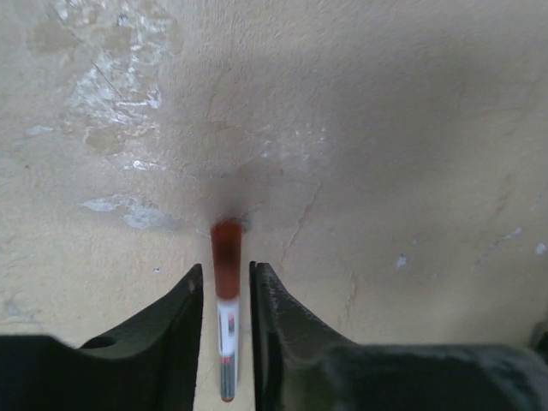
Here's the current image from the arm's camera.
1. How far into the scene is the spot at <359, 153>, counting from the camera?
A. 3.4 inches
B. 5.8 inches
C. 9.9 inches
B
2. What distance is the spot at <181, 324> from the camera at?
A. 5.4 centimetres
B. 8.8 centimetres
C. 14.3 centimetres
B
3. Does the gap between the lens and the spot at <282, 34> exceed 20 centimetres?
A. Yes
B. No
B
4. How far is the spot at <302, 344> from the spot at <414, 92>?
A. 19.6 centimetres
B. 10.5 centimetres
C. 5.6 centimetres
B
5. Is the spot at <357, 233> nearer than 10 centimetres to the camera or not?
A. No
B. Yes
A
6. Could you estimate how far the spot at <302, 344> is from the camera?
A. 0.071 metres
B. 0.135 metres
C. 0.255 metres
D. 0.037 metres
A
